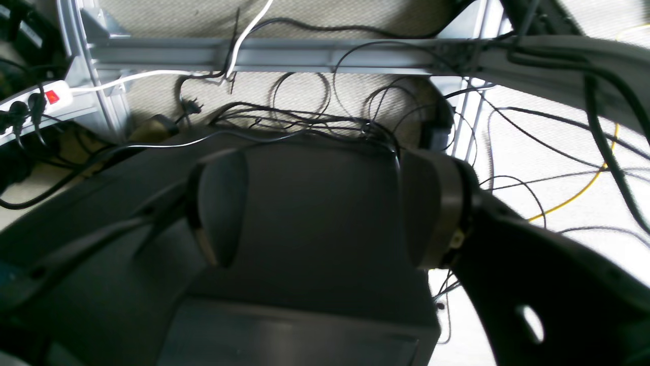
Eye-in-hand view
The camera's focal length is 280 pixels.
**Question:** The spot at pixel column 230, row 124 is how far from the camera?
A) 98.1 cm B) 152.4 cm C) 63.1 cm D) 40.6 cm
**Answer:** D

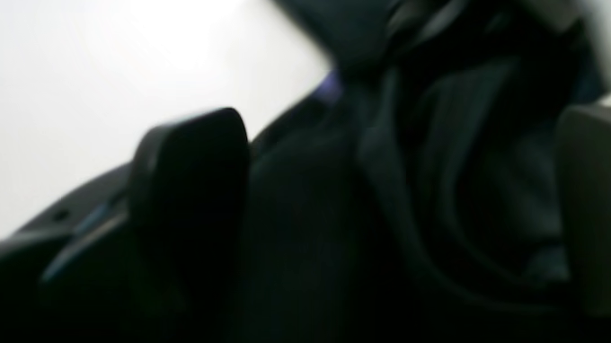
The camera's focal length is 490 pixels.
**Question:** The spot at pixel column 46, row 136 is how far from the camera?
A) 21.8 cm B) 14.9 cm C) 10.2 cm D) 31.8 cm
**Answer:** A

